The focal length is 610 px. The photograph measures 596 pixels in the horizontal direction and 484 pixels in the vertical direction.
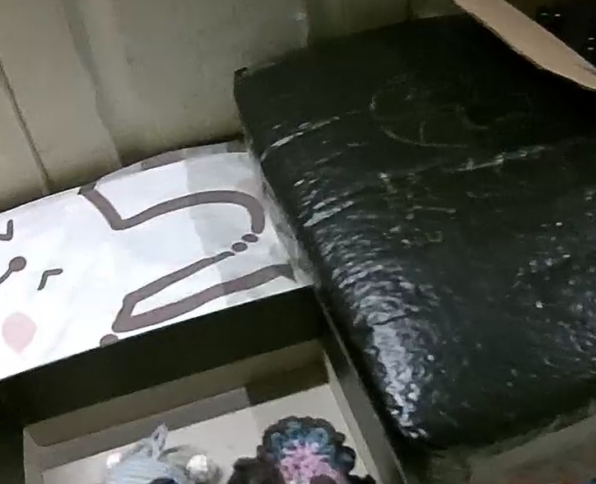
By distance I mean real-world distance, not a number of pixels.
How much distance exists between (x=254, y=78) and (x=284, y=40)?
5.5 centimetres

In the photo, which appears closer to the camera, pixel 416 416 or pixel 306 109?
pixel 416 416

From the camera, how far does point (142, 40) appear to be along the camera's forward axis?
46.9 centimetres

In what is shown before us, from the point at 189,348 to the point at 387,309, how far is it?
11.4 centimetres

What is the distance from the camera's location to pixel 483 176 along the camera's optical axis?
0.35m

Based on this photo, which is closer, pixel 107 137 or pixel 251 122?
pixel 251 122

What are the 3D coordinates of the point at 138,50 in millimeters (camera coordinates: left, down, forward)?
(133, -158, 474)

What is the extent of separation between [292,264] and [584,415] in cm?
22.3

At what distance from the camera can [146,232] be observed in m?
0.48

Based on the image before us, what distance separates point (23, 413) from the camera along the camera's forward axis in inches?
12.61

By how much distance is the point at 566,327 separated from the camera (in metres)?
0.28

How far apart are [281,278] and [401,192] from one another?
0.391 ft

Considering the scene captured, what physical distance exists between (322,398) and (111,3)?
1.101 ft

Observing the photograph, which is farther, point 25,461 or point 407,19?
point 407,19

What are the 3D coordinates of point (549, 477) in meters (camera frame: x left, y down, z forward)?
(-0.148, 0.138, 0.320)

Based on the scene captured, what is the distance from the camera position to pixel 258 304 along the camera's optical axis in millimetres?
331

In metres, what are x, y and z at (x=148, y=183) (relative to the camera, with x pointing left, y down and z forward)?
(0.130, -0.053, 0.519)

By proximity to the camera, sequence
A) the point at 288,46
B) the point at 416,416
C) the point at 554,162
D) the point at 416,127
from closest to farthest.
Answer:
1. the point at 416,416
2. the point at 554,162
3. the point at 416,127
4. the point at 288,46

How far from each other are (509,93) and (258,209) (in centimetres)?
20.9

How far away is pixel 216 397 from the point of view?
0.36m

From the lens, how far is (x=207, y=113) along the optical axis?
53.3 cm

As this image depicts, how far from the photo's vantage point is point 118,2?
441mm

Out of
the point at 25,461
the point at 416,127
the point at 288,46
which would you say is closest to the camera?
the point at 25,461
